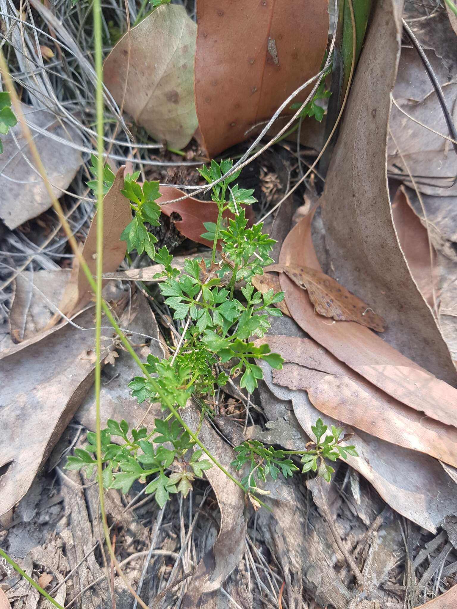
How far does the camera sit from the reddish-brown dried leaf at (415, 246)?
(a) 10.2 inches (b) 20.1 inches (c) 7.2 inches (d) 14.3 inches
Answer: c
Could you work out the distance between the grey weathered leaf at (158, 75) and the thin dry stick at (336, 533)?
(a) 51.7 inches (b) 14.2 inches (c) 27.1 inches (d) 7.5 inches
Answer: d
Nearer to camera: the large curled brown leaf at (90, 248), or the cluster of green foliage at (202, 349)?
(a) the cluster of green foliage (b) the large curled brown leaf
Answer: a
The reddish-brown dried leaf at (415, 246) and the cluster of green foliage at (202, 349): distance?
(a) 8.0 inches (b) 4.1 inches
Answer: b
